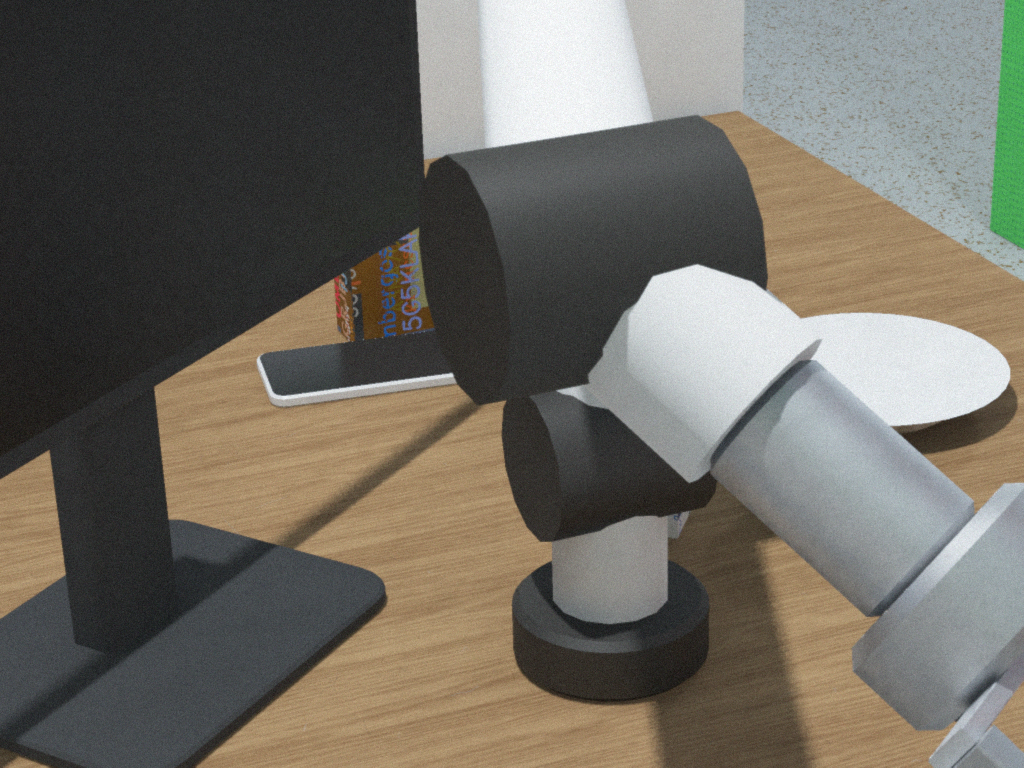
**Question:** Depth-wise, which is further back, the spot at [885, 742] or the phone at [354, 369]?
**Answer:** The phone at [354, 369].

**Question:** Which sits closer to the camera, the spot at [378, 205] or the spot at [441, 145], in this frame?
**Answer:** The spot at [378, 205].

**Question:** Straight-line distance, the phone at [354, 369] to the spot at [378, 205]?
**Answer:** 0.7 feet.

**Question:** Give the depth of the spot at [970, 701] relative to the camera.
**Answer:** 2.0 feet.

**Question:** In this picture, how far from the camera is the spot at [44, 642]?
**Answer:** 3.8 feet.

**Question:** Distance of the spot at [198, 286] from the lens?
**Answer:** 3.7 feet.

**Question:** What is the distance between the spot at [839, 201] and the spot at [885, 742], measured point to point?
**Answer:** 2.5 feet.

